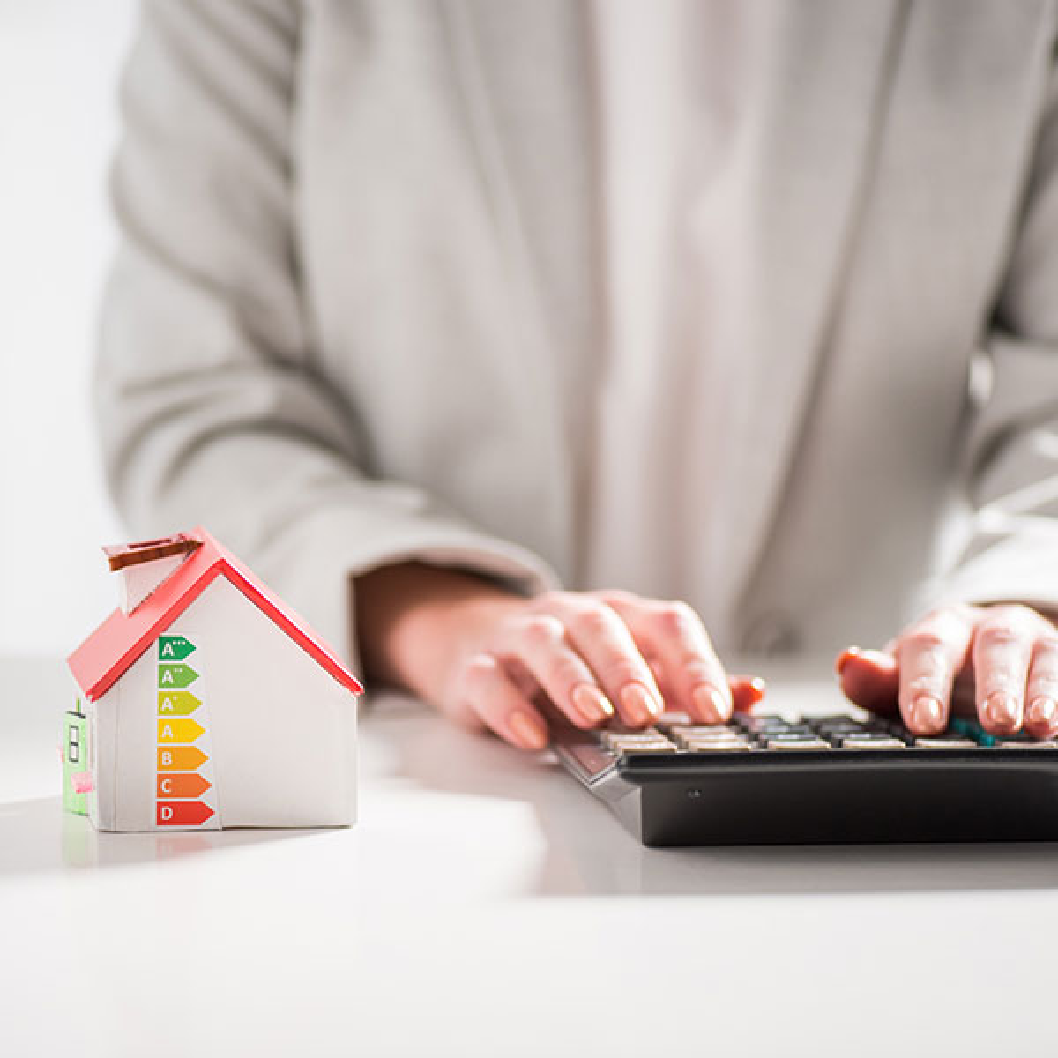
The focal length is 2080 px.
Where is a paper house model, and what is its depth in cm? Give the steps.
Position in the image: (208, 702)
Edges: (106, 551), (314, 826)
Apparent span = √((314 − 106)² + (826 − 551)²) = 345 px
True span ≈ 8.3 cm
Depth = focal length × true span / apparent span = 2080 × 8.3 / 345 = 50.0 cm
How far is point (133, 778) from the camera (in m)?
0.50
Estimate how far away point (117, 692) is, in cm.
49.5
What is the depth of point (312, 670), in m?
0.50
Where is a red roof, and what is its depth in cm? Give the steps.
Position in the image: (170, 605)
Edges: (71, 655), (286, 605)
Apparent span = √((286 − 71)² + (655 − 605)²) = 221 px
True span ≈ 5.3 cm
Depth = focal length × true span / apparent span = 2080 × 5.3 / 221 = 49.9 cm
